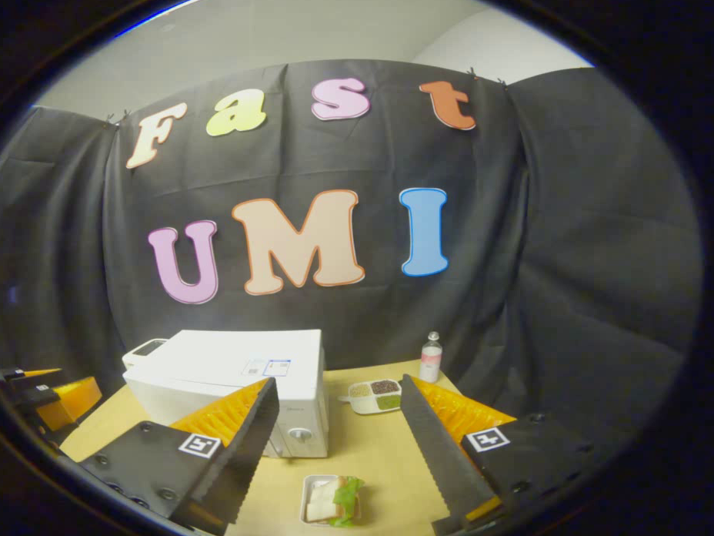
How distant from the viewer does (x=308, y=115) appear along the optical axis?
630mm

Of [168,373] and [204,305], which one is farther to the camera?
[204,305]

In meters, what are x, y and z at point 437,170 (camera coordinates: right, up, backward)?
(0.263, 0.354, -0.705)

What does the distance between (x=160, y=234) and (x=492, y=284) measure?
1.173 metres

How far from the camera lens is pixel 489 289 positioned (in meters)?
0.803

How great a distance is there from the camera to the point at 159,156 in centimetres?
55.6

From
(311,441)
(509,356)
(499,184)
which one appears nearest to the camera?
(311,441)

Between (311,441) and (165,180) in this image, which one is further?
(165,180)

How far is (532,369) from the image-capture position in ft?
2.294

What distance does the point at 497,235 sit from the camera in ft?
2.505

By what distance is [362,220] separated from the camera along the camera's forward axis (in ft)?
2.283

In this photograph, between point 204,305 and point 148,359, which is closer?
point 148,359

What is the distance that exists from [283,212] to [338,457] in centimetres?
73.3

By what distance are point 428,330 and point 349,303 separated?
29.8cm

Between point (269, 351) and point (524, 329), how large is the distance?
2.940 feet

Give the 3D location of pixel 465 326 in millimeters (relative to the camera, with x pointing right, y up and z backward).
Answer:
(398, -234, -812)

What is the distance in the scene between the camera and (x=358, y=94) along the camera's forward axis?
2.090 feet

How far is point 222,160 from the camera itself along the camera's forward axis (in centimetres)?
61.1

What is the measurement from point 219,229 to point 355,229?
1.336ft

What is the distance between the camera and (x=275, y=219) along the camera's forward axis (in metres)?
0.656

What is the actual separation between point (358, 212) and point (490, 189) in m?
0.483

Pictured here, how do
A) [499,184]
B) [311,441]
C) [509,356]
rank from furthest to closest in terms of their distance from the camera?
[509,356]
[499,184]
[311,441]

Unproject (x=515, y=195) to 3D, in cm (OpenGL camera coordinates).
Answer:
(59.5, 30.7, -74.2)
